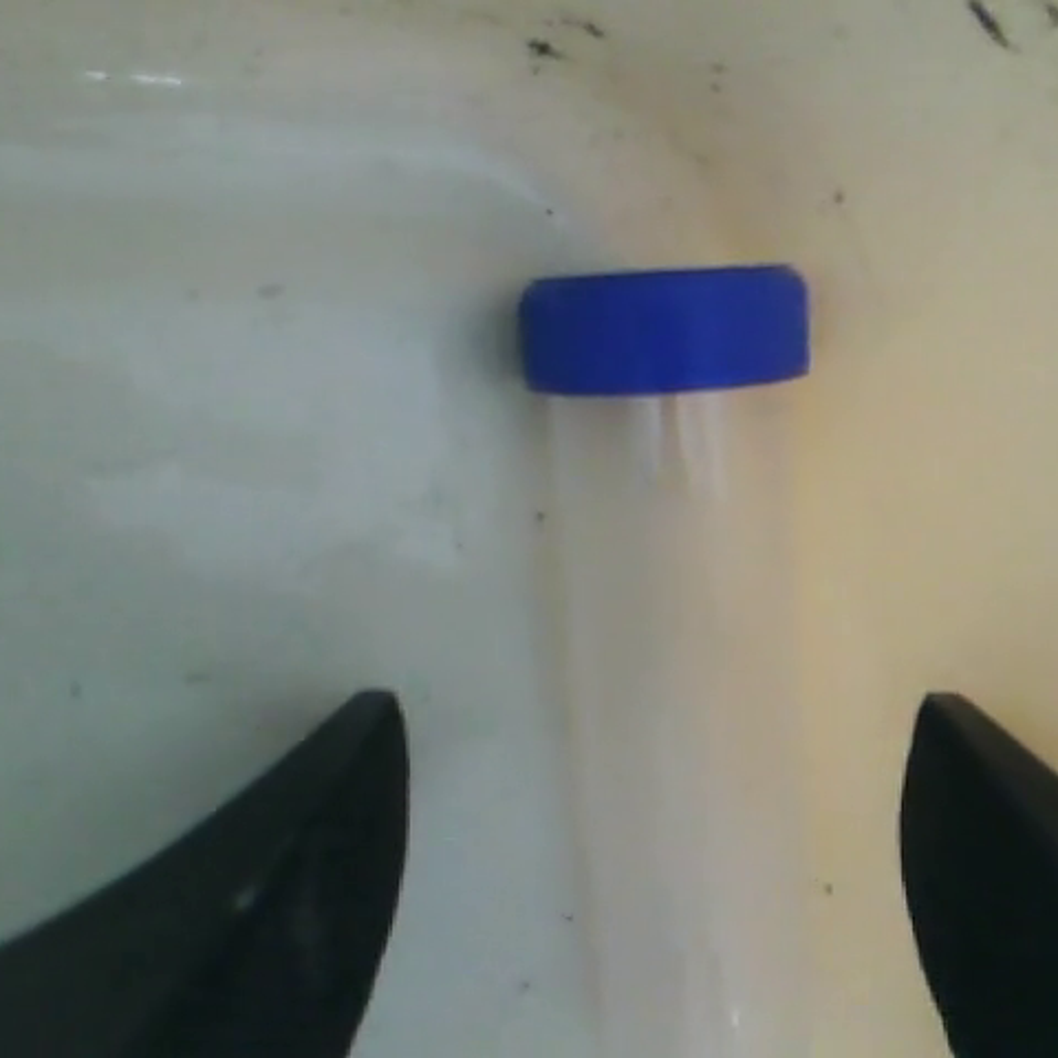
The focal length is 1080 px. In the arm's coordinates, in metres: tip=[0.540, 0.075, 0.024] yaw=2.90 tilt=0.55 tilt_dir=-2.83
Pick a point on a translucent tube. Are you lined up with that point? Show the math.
Translucent tube: at (642, 644)
Where the gripper would land: (580, 715)
Gap right in the image ≈ 0.007 m
Gap up in the image ≈ 0.009 m
Image right, in the arm's axes = (cos(yaw), sin(yaw)) = (cos(2.90), sin(2.90)) = (-0.971, 0.239)
Image up, in the arm's axes = (-sin(yaw), cos(yaw)) = (-0.239, -0.971)
Move = gap right · image right + gap up · image up = 0.007 · (-0.971, 0.239) + 0.009 · (-0.239, -0.971) = (-0.009, -0.007) m
New position = tip + move = (0.540, 0.075) + (-0.009, -0.007) = (0.531, 0.068) m
Distance to move = √((-0.009)² + (-0.007)²) = 0.011 m
Lined up (within 0.02 m)? 0.011 < 0.02, so yes
